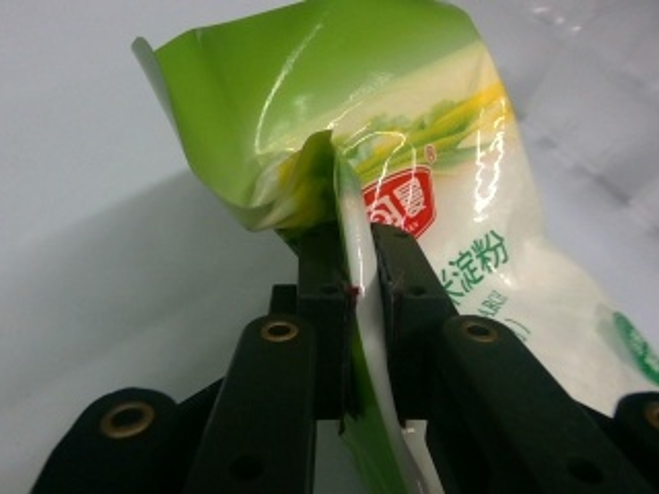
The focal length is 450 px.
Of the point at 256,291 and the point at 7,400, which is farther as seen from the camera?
the point at 256,291

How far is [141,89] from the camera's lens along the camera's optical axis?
22.3cm

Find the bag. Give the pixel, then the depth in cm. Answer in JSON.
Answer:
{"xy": [410, 186], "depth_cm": 10.9}

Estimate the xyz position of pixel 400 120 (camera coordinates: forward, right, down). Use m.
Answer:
(0.109, 0.017, -0.031)

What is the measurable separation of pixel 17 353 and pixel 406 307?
138 mm

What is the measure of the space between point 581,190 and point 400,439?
0.719 feet

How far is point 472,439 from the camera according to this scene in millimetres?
61

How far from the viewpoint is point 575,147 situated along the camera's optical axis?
0.830 ft

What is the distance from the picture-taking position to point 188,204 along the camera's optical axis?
7.51 inches

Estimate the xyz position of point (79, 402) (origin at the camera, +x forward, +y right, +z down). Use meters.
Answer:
(0.140, -0.081, 0.050)

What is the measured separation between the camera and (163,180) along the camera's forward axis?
7.69 inches

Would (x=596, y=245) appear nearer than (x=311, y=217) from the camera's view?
No

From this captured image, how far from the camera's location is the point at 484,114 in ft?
0.413

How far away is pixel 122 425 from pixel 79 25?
0.857ft

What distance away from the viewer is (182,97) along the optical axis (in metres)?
0.088

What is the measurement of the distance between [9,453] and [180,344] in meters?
0.058

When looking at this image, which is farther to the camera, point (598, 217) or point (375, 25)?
point (598, 217)

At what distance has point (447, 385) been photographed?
68 mm
